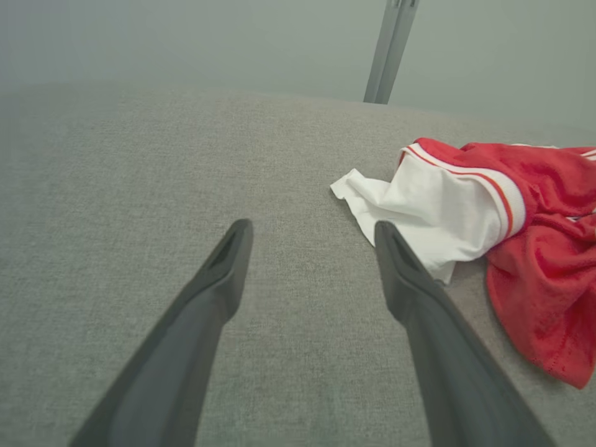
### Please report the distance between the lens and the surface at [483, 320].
194 millimeters

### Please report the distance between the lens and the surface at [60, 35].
622 millimeters

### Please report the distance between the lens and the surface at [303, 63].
690 millimeters

